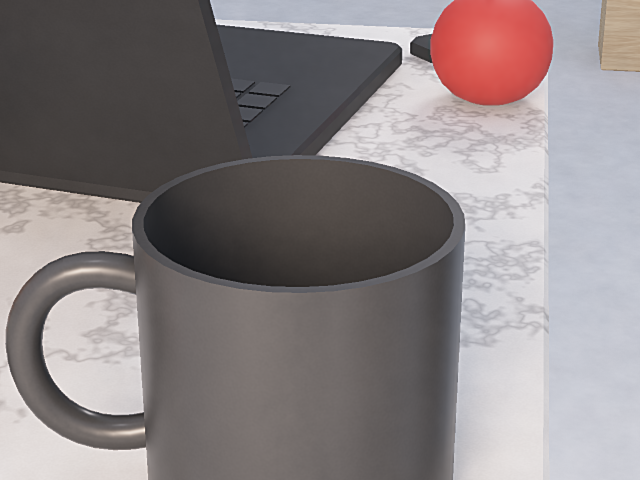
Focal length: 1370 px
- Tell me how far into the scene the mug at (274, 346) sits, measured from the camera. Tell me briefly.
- It's about 327 millimetres away.
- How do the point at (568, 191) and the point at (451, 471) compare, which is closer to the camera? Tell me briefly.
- The point at (451, 471) is closer.
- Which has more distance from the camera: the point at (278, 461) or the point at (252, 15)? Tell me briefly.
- The point at (252, 15), it's more distant.
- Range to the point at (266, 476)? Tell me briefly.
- Roughly 344 millimetres from the viewpoint.
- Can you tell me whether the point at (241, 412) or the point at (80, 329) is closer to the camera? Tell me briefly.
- The point at (241, 412) is the nearer one.
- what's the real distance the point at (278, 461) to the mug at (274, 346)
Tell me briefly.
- Somewhere around 33 millimetres.
